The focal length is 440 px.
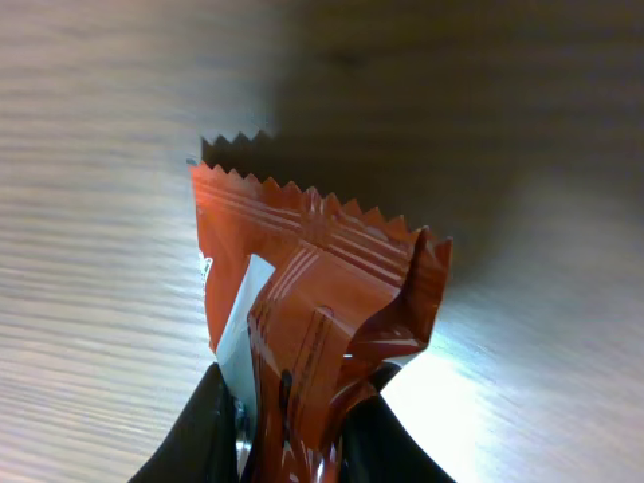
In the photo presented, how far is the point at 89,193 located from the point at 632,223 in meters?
0.107

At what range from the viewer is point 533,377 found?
0.097 meters

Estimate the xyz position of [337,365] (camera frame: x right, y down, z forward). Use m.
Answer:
(0.002, 0.020, 0.072)

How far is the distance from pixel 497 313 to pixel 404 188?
33 mm

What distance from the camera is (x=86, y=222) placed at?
97 millimetres

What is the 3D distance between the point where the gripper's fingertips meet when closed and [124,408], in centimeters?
6.0

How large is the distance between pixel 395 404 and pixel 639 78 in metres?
0.079

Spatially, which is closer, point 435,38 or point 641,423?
point 435,38

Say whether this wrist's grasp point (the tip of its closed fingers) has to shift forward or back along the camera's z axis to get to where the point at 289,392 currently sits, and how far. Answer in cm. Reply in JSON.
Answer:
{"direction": "back", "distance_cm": 2.0}

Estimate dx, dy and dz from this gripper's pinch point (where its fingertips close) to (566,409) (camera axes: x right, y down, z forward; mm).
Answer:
(62, 2, 5)

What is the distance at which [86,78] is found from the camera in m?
0.082

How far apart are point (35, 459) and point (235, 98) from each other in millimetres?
152

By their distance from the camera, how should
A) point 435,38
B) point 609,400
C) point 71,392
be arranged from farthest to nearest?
point 71,392 > point 609,400 > point 435,38

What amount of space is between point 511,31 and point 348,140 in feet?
0.099

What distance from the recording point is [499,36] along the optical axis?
70mm

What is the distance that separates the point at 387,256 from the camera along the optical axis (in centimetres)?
7.2

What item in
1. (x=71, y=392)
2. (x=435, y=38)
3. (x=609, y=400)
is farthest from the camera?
(x=71, y=392)

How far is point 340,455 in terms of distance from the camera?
76mm

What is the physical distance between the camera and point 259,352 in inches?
2.97

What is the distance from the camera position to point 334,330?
71 mm

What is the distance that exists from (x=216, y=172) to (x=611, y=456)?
10.6cm

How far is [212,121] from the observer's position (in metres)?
0.082

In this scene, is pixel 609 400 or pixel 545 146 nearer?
pixel 545 146

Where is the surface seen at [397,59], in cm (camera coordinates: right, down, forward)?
(1.2, -3.0, 7.3)

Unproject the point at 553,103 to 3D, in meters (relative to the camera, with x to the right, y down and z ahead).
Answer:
(0.037, -0.022, 0.073)

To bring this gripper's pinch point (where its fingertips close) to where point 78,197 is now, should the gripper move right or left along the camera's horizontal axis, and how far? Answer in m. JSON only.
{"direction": "left", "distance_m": 0.046}

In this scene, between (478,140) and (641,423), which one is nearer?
(478,140)
